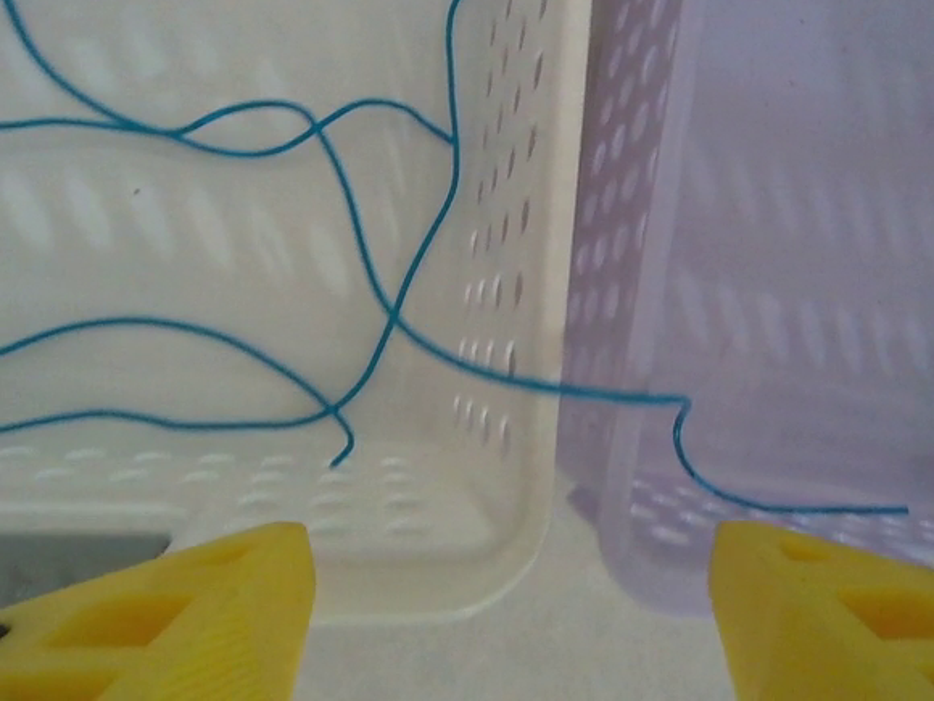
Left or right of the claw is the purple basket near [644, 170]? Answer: Right.
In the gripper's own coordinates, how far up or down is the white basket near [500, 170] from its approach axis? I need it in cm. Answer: 3.6 cm up.
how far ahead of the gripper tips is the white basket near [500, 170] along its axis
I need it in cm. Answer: 9.1 cm.
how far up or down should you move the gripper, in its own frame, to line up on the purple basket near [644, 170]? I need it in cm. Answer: 2.5 cm up.
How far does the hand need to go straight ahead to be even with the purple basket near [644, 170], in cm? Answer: 13.7 cm.
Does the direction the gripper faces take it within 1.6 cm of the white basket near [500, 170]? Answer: No.
